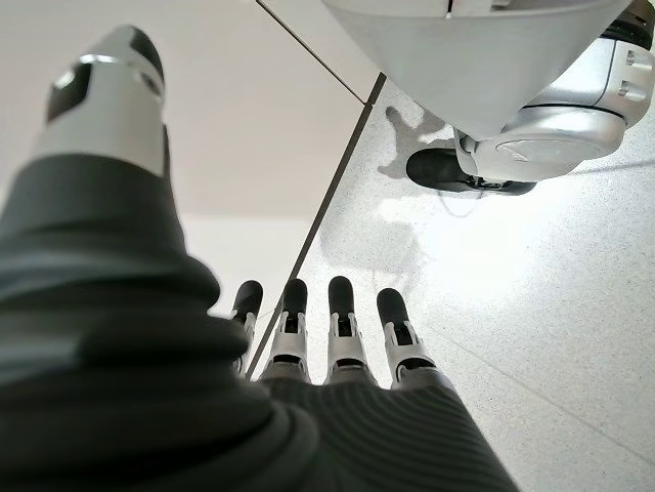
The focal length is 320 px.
> what depth is the spot at (383, 270) at
[inches] Round it. Format: JSON
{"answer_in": 23}
> What depth does the camera see the spot at (585, 372) at? [inches] Round it. Format: JSON
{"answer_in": 19}
> What is the direct line distance between the spot at (430, 124) and the spot at (585, 372)? [inches] Round it. Format: JSON
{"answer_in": 17}
> What is the depth value of the spot at (185, 193)? [inches] Round it. Format: JSON
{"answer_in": 11}
> Please compute the straight-line distance between the spot at (383, 270) and the spot at (265, 73). [inches] Round it. Format: JSON
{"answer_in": 16}
